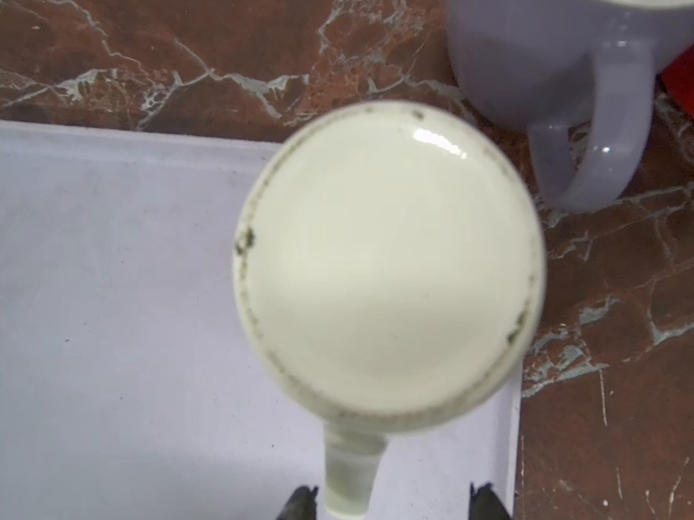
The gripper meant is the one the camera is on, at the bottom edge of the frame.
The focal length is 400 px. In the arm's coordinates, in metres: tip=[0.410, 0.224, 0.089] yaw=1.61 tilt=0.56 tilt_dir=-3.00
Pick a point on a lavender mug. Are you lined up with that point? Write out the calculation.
Lavender mug: at (581, 3)
Spot straight below the gripper: (395, 423)
Offset right in the picture ~ 0.048 m
Offset up in the picture ~ 0.109 m
Picture right, in the arm's axes = (cos(yaw), sin(yaw)) = (cos(1.61), sin(1.61)) = (-0.039, 0.999)
Picture up, in the arm's axes = (-sin(yaw), cos(yaw)) = (-0.999, -0.039)
Move = offset right * picture right + offset up * picture up = 0.048 * (-0.039, 0.999) + 0.109 * (-0.999, -0.039) = (-0.111, 0.044) m
New position = tip + move = (0.410, 0.224) + (-0.111, 0.044) = (0.299, 0.268) m
Length of the move = sqrt((-0.111)**2 + 0.044**2) = 0.119 m
Lined up (within 0.02 m)? 0.119 >= 0.02, so no
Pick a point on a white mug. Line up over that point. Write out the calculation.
White mug: at (388, 259)
Spot straight below the gripper: (395, 423)
Offset right in the picture ~ 0.004 m
Offset up in the picture ~ 0.051 m
Picture right, in the arm's axes = (cos(yaw), sin(yaw)) = (cos(1.61), sin(1.61)) = (-0.039, 0.999)
Picture up, in the arm's axes = (-sin(yaw), cos(yaw)) = (-0.999, -0.039)
Move = offset right * picture right + offset up * picture up = 0.004 * (-0.039, 0.999) + 0.051 * (-0.999, -0.039) = (-0.051, 0.002) m
New position = tip + move = (0.410, 0.224) + (-0.051, 0.002) = (0.359, 0.226) m
Length of the move = sqrt((-0.051)**2 + 0.002**2) = 0.051 m
Already lined up (within 0.02 m)? 0.051 >= 0.02, so no
